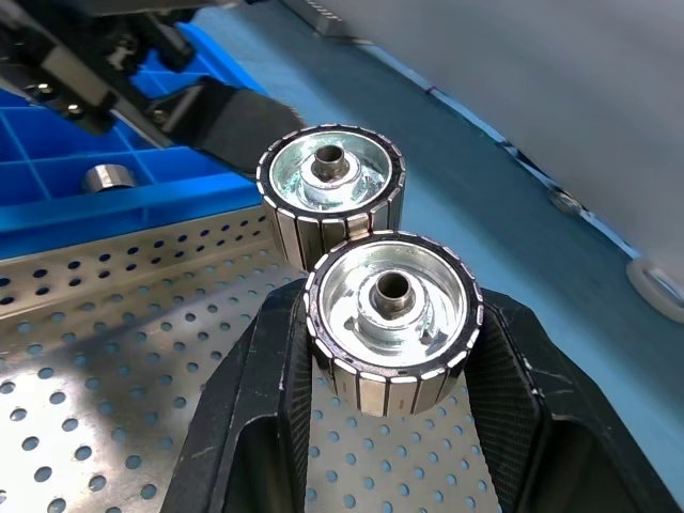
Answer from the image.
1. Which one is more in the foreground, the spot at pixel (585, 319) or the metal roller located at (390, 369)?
metal roller located at (390, 369)
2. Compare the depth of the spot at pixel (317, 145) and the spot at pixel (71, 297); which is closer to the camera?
spot at pixel (317, 145)
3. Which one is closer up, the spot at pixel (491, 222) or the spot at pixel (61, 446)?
spot at pixel (61, 446)
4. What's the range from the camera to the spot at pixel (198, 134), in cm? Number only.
14.1
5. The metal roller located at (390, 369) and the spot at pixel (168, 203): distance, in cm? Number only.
17.7
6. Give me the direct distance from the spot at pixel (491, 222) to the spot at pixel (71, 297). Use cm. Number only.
39.9
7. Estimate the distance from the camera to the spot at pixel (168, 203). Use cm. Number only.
21.5
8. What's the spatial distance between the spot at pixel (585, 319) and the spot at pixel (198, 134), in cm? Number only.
39.6
